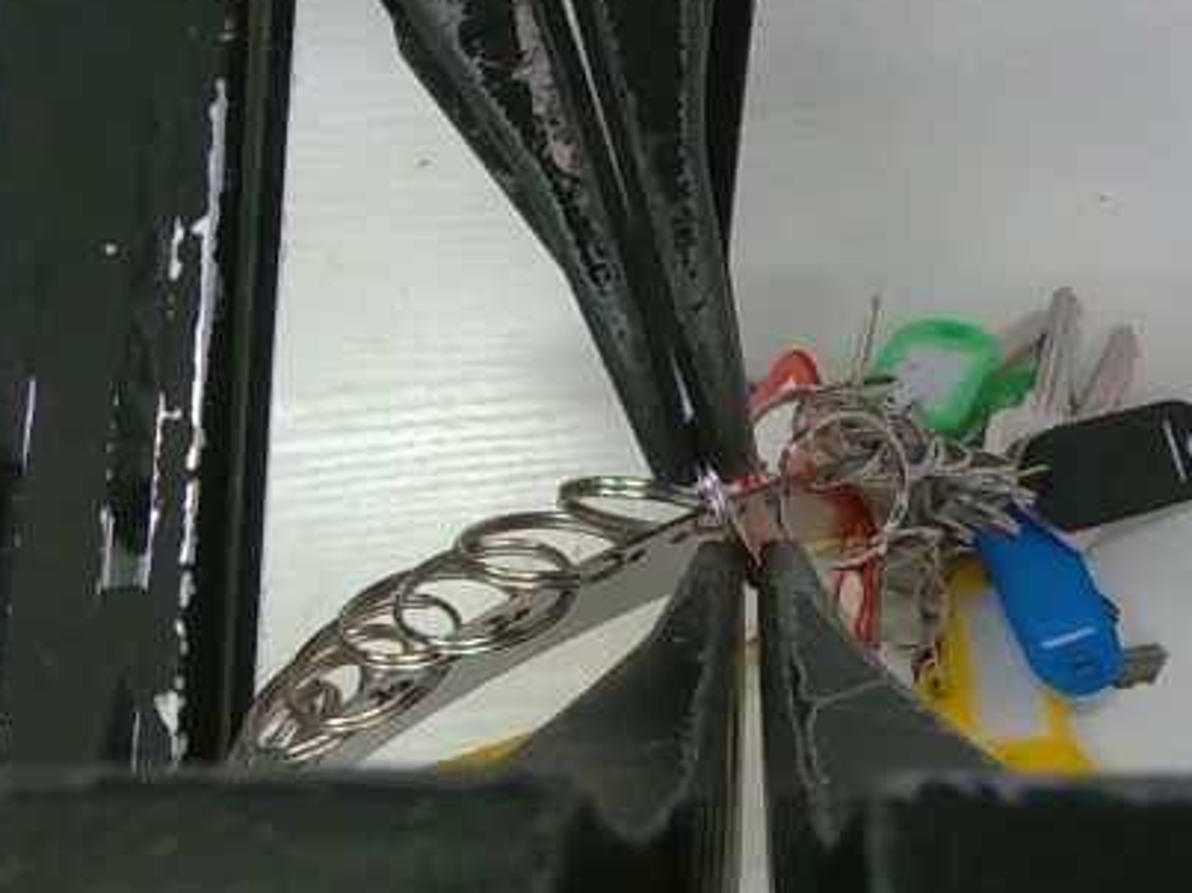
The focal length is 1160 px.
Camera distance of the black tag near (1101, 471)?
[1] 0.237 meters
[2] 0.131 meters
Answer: [1] 0.237 meters
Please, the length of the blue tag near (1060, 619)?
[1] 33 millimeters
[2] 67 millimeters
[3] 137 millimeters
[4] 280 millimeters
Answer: [1] 33 millimeters
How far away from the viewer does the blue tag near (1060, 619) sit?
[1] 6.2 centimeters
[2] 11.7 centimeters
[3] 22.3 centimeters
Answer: [3] 22.3 centimeters
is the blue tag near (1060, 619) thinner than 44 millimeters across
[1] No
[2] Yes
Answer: [2] Yes
